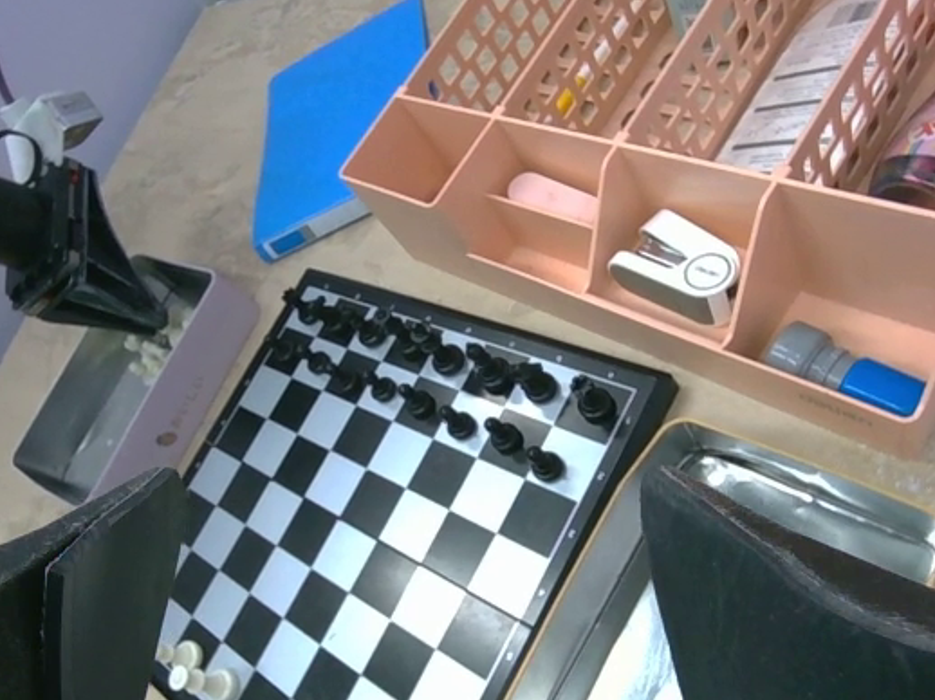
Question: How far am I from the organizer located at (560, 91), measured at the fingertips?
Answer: 37.5 cm

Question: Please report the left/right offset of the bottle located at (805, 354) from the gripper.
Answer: Right: 17.1 cm

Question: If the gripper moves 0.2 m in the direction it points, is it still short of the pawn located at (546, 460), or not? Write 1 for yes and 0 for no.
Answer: 0

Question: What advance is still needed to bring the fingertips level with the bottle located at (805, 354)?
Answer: 14.8 cm

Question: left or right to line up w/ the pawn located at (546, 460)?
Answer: Right

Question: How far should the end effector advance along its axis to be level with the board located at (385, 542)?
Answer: 12.6 cm

